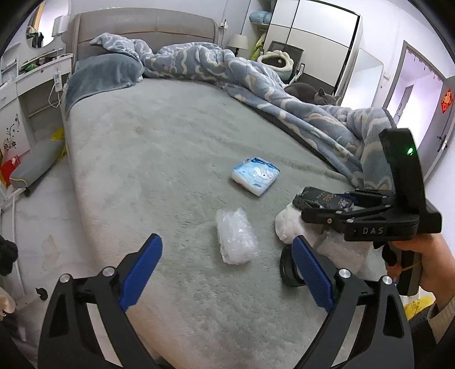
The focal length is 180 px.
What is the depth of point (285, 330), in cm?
12.4
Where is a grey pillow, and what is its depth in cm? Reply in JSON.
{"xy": [105, 74], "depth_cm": 52.9}
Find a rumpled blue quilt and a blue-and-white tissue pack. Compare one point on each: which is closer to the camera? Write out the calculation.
Rumpled blue quilt: pixel (284, 94), depth ≈ 50.9 cm
Blue-and-white tissue pack: pixel (255, 176), depth ≈ 26.7 cm
Compare the depths: 26.7 < 50.9
Answer: blue-and-white tissue pack
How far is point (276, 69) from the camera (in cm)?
145.6
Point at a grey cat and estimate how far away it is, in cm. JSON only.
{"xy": [309, 92], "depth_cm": 64.3}
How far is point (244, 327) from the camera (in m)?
0.126
